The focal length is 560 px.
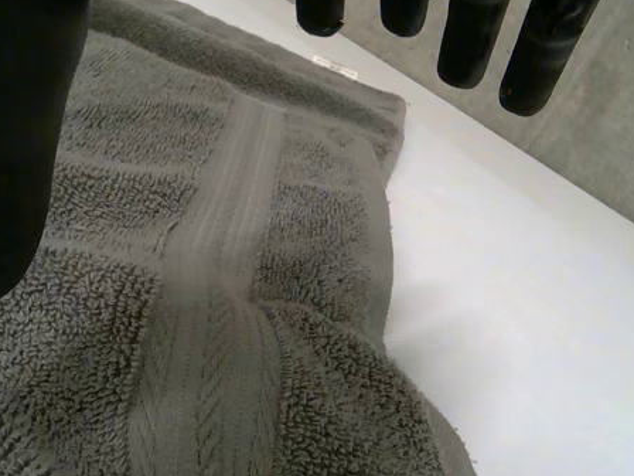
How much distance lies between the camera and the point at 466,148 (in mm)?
568

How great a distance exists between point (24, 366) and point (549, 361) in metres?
0.247

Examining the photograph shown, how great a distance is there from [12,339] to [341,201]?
7.19 inches

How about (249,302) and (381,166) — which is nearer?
(249,302)

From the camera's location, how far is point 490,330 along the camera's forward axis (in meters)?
0.288

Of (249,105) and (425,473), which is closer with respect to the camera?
(425,473)

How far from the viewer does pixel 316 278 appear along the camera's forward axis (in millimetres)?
222

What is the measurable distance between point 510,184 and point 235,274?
385 mm

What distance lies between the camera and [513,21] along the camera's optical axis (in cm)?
65.7

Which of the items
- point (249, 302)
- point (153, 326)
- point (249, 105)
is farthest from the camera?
point (249, 105)

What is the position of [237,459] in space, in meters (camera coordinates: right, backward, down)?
(-0.019, -0.129, 0.051)

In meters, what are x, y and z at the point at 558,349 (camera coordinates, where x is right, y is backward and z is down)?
(0.129, -0.303, 0.059)

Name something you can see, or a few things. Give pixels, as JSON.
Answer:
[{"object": "flat woven band", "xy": [225, 190]}]

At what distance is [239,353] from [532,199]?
1.401 feet

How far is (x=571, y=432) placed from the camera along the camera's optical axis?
246 mm

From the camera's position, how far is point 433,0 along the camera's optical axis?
718mm

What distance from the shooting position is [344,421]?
14.9 centimetres

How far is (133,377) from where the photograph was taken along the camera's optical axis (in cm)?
13.2
